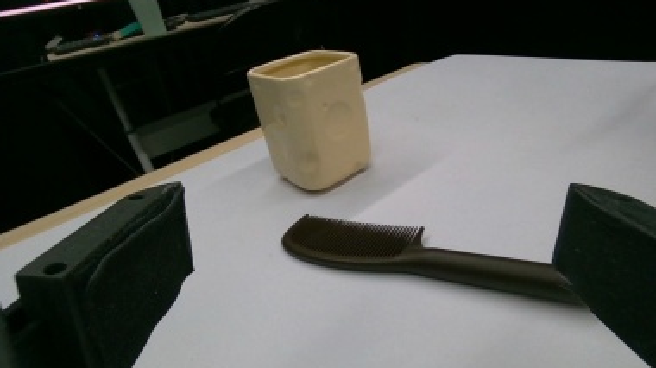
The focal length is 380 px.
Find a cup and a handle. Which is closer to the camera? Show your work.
Cup: pixel (306, 85), depth ≈ 29.6 cm
Handle: pixel (508, 275), depth ≈ 21.0 cm
Depths: 21.0 < 29.6
Answer: handle
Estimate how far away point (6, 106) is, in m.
1.283
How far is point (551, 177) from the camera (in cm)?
31.4
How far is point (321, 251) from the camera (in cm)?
27.0
